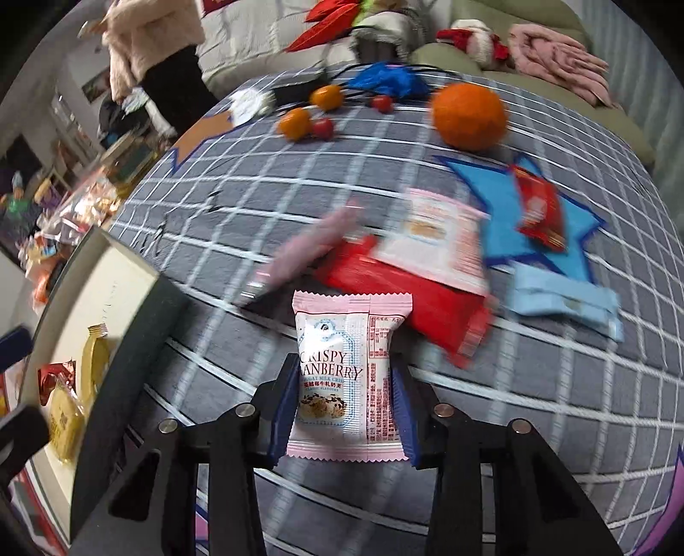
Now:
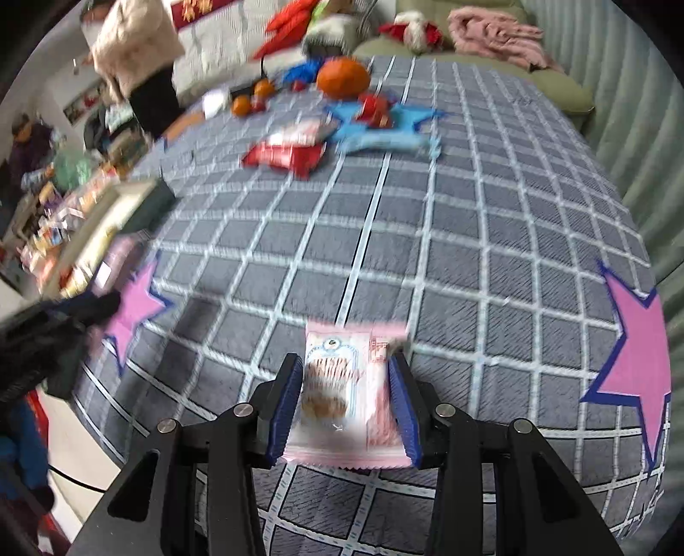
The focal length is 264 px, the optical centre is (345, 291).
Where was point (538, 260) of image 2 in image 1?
[646, 473]
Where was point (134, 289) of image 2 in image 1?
hidden
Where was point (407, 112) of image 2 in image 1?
[562, 209]
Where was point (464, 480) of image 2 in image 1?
on the gripper
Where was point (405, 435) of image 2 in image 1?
on the gripper
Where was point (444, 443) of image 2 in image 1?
on the gripper
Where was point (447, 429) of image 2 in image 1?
on the gripper
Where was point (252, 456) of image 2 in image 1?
on the gripper
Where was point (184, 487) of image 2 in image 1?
on the gripper
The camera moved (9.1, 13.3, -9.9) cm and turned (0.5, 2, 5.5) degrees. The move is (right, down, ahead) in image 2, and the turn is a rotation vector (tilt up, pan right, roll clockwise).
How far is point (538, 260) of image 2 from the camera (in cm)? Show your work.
In image 1: (646, 473)
Lens distortion: too large to triangulate
Depth by eye: about 15.0 cm
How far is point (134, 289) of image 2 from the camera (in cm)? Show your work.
In image 1: hidden, so can't triangulate
Depth by eye: about 19.8 cm
